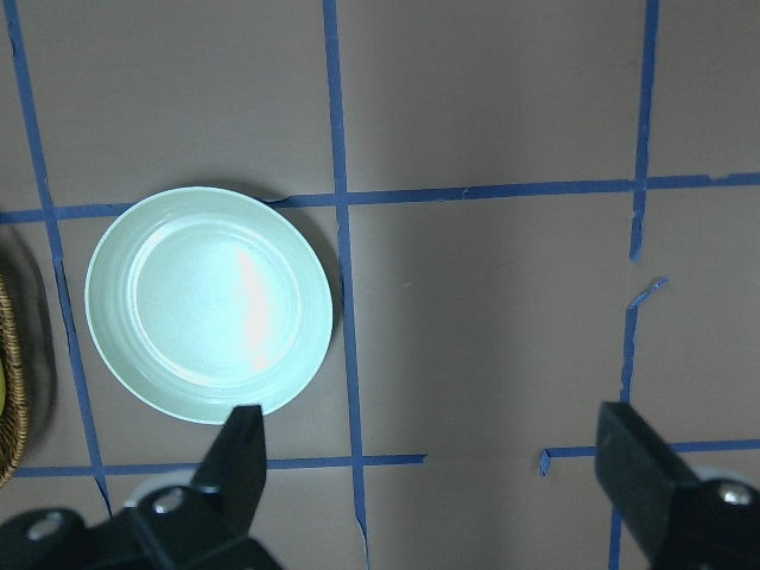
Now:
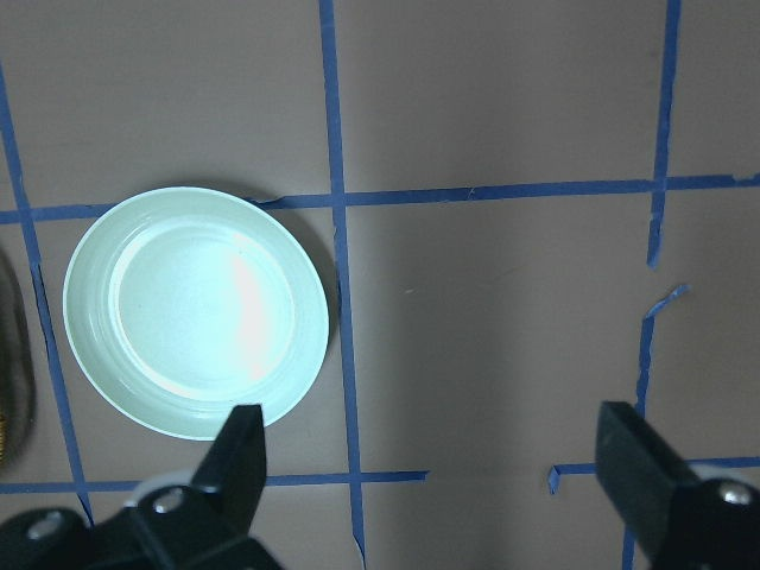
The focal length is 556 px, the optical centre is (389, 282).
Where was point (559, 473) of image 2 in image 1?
[550, 456]
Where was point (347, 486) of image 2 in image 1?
[349, 469]
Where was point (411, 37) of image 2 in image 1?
[409, 48]
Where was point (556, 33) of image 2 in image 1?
[543, 44]
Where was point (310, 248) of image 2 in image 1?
[315, 244]
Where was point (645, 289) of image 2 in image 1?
[628, 281]
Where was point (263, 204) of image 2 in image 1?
[272, 203]
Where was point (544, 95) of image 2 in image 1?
[532, 101]
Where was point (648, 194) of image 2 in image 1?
[630, 193]
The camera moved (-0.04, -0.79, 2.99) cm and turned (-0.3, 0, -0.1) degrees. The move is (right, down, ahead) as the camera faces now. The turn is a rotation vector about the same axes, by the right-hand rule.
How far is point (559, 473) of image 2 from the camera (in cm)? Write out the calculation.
Match in image 1: (550, 456)
Lens distortion: small
With the camera's turn undone = (550, 456) rotated by (0.3, 0, 0.1) degrees = (549, 453)
Disparity in y = 453 − 473 = -20 px
Pixels from centre = 453 − 282 = 171 px
Depth = (focal length × move down − pixels from centre × move ahead) / disparity = (556 × (-0.79) − 171 × 2.99) / (-20) = (-439.24 − 511.29) / (-20) = -950.53 / (-20) = 47.5 cm
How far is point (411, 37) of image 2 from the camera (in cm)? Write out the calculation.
Match in image 1: (409, 48)
Lens distortion: small
With the camera's turn undone = (409, 48) rotated by (0.3, 0, 0.1) degrees = (409, 45)
Disparity in y = 45 − 37 = 8 px, too small to triangulate
Depth by eye ≈ 38.4 cm
